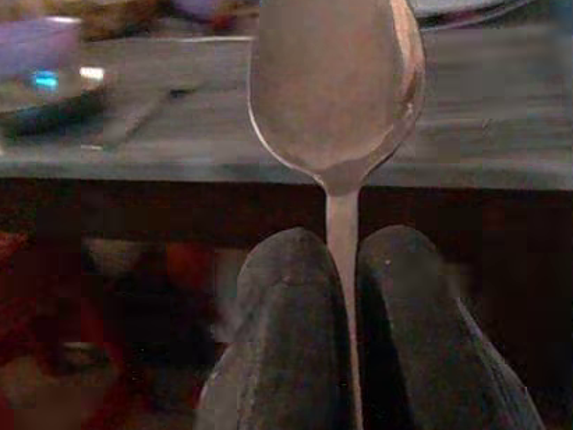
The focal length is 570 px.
Seen from the camera, the spot at pixel (x=102, y=164) lies at a depth of 48 cm.
The range from the camera to the spot at pixel (x=333, y=284) is 8 cm.
Compared with the spot at pixel (x=509, y=134), the spot at pixel (x=145, y=119) is farther from the lens by 15 cm.
The spot at pixel (x=497, y=88) sits 51 cm from the camera.
